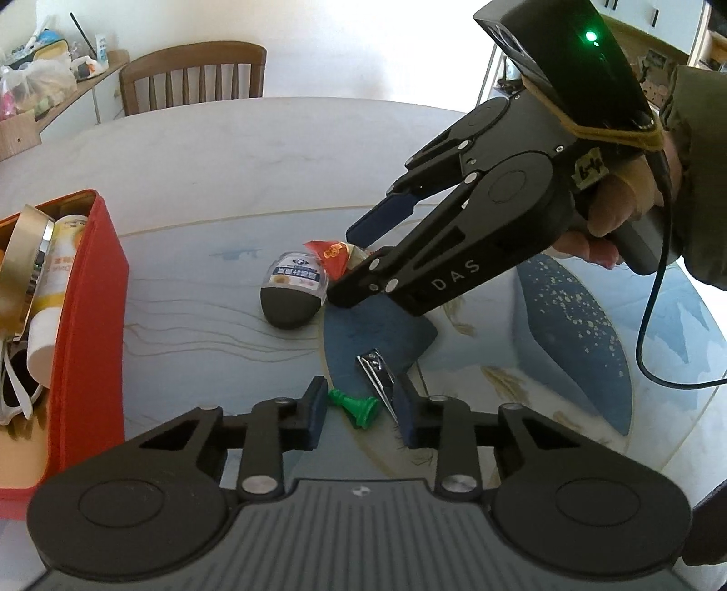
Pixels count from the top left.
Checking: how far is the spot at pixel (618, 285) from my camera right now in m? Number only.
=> 0.275
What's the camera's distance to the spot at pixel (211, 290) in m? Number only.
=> 0.200
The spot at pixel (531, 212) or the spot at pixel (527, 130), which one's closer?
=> spot at pixel (531, 212)
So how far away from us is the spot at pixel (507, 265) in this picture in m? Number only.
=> 0.117
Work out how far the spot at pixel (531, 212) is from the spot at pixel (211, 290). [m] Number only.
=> 0.182
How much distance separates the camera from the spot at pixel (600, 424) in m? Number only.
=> 0.174
